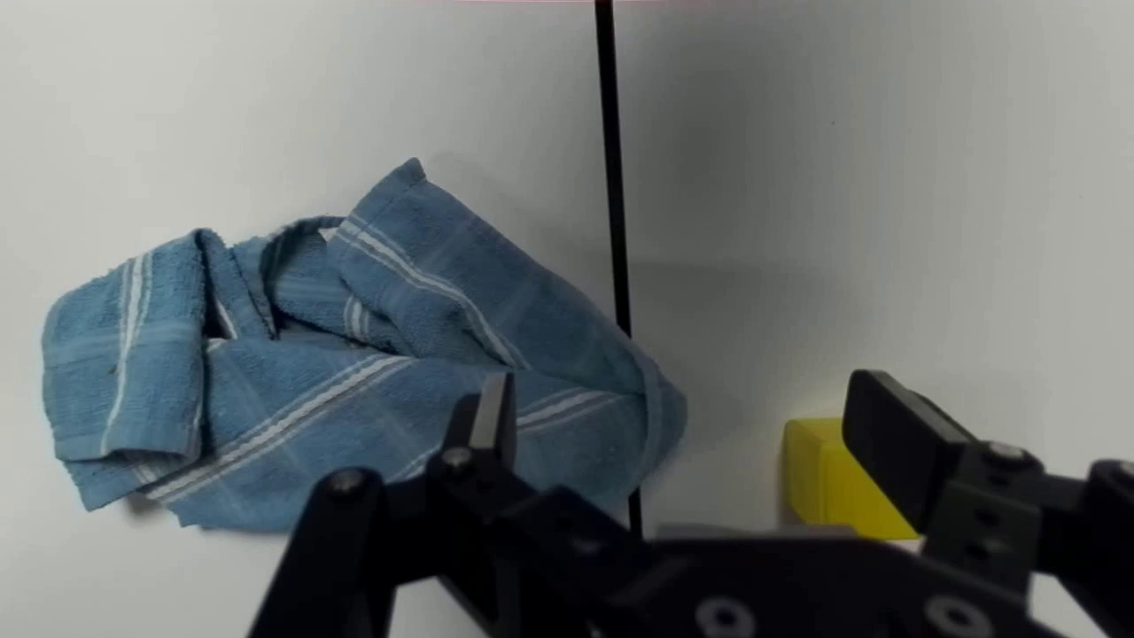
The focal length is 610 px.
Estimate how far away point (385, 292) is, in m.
0.303
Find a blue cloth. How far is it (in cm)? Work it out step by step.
Pixel: (300, 416)
Opposite edges: (43, 363), (621, 330)
Size in pixels = sqrt((621 - 43)^2 + (363 - 330)^2) = 579 px
Physical size ≈ 30.3 cm
Depth = focal length * physical size / size in pixels = 610 * 30.3 / 579 = 31.9 cm
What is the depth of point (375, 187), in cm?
31.4
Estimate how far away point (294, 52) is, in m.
0.340
